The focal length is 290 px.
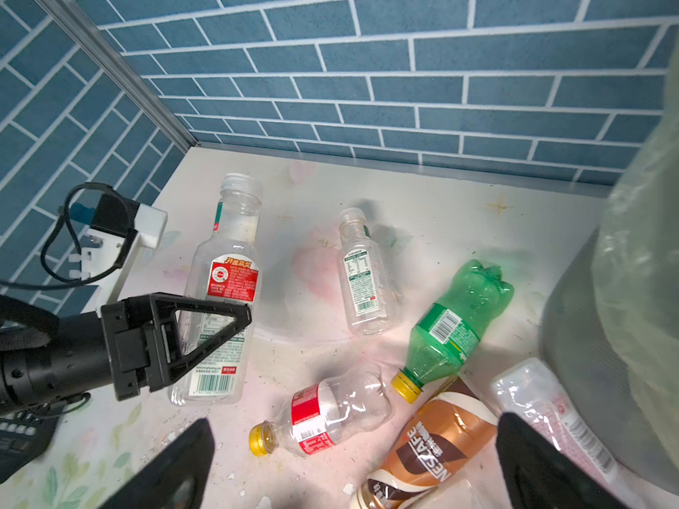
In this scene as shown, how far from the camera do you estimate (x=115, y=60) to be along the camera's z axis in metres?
0.56

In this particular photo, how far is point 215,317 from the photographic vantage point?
0.26 meters

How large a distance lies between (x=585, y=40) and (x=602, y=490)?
0.36m

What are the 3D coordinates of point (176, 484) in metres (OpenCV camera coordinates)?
(-0.042, 0.056, 0.074)

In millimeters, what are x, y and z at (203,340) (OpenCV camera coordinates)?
(-119, 71, 253)

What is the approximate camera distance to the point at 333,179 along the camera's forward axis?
1.651 ft

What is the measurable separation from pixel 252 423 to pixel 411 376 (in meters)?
0.21

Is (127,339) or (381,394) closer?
(127,339)

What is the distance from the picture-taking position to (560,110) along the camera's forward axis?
0.33m

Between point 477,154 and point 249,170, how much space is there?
413 mm

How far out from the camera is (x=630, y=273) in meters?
0.10

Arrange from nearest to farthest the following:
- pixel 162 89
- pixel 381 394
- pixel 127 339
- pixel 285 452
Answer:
pixel 127 339, pixel 381 394, pixel 285 452, pixel 162 89

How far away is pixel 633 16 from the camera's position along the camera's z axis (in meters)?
0.24

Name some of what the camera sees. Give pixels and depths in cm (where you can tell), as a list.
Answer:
- clear plastic bottle [231, 246]
- brown bottle [433, 438]: 24.8 cm
- black calculator [4, 444]
- clear red-labelled bottle [329, 416]

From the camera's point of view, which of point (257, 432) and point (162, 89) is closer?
point (257, 432)

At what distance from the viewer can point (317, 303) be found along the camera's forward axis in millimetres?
410

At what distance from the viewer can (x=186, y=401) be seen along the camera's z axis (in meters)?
0.25

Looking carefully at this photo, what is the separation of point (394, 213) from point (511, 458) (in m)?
0.38
